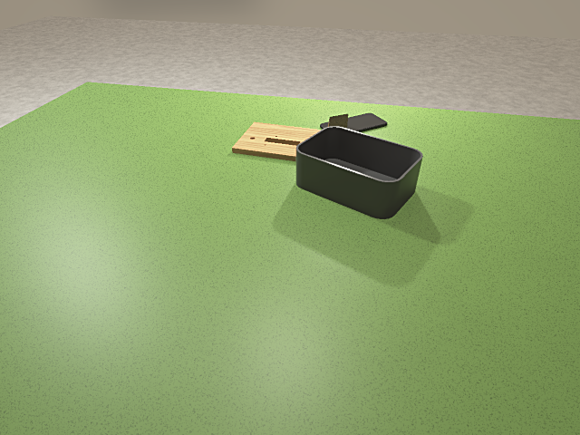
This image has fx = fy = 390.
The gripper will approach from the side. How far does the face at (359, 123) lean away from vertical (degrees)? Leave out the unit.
90
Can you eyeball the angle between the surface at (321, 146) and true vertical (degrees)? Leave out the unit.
0
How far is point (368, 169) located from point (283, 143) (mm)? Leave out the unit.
211
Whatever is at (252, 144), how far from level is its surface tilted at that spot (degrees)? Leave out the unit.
1
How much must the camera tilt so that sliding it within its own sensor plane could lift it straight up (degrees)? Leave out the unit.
37
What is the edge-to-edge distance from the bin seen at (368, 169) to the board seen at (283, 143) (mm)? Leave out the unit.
11
